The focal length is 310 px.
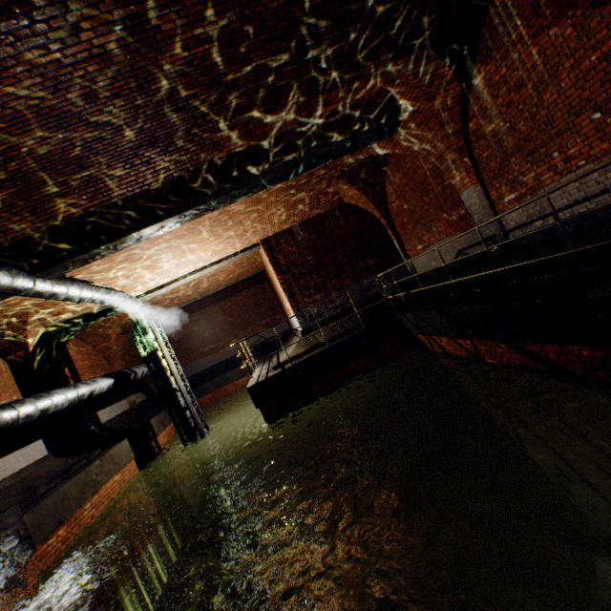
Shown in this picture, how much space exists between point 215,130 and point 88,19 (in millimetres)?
2456

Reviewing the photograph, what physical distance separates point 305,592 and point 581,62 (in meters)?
11.8

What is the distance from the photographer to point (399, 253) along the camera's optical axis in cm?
1205

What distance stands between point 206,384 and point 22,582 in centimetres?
1280

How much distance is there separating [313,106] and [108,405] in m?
14.9

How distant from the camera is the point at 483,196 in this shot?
23.8 feet

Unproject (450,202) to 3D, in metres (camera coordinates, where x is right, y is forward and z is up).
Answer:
(4.00, 8.45, 2.84)

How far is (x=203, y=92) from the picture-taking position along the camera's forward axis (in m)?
4.44

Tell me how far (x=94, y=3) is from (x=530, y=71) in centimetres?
638

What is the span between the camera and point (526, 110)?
5.55 metres

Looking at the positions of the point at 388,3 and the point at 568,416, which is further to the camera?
the point at 568,416

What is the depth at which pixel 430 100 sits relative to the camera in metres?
6.49

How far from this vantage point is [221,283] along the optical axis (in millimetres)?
15984

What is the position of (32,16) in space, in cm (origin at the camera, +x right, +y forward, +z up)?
(-234, 262, 248)

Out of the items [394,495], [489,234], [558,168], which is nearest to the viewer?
[558,168]

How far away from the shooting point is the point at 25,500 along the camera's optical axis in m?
7.18

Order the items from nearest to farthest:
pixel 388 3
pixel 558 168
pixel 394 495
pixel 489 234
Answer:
pixel 388 3
pixel 558 168
pixel 489 234
pixel 394 495

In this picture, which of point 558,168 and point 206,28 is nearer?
point 206,28

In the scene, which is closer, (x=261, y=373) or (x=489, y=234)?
(x=489, y=234)

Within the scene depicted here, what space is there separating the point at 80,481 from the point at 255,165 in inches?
351

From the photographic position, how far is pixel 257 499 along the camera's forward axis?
514 inches

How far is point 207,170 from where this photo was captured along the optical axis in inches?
236

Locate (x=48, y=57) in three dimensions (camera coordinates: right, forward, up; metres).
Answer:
(-2.57, 3.05, 2.47)
